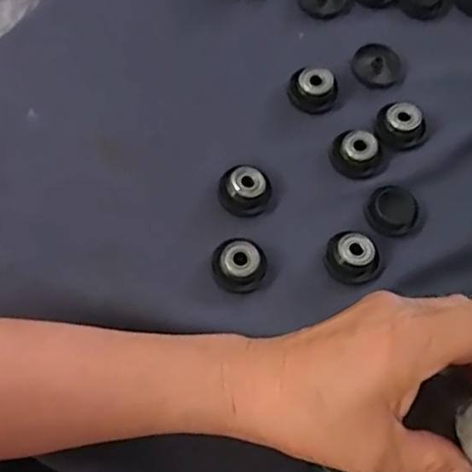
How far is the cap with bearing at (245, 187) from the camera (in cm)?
38.9
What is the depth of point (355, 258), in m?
0.372
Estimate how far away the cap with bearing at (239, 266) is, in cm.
37.2
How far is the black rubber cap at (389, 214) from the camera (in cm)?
39.1
